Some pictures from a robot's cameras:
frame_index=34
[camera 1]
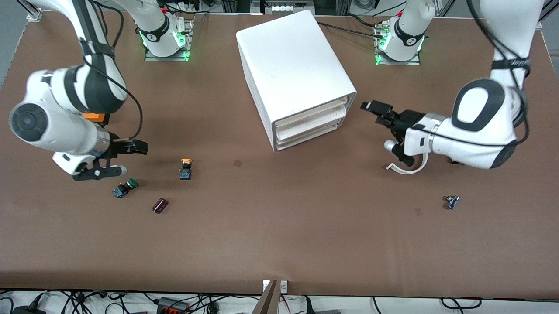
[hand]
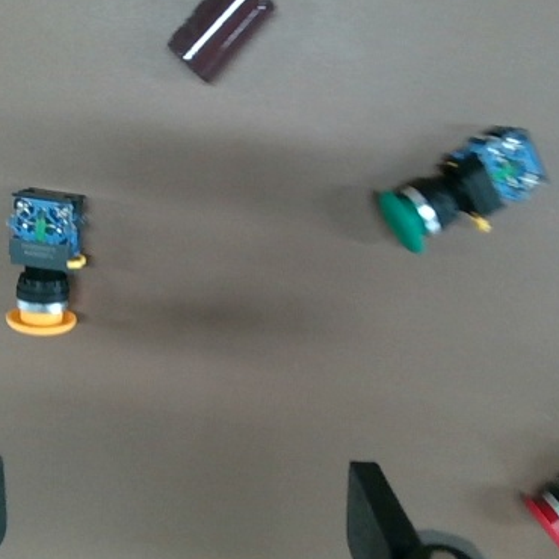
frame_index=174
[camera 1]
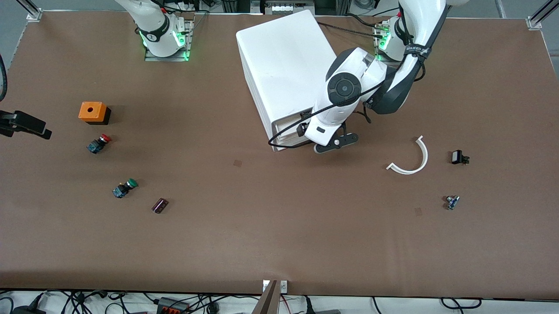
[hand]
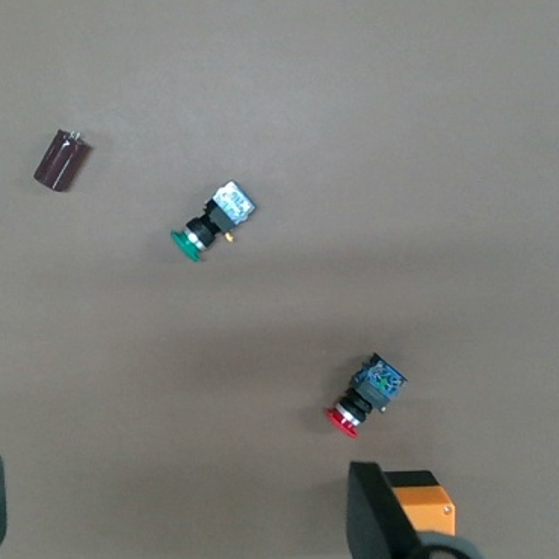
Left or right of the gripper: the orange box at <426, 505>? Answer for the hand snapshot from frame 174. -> Relative to the gripper, the orange box at <426, 505> is on the right.
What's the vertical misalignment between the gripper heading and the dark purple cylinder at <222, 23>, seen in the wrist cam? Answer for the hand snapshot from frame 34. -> The gripper's vertical error to the dark purple cylinder at <222, 23>, expressed in its own frame, is 16.0 centimeters up.
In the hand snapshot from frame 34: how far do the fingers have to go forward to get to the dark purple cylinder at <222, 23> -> The forward distance from the fingertips along the tool axis to the dark purple cylinder at <222, 23> is 13.7 centimeters.
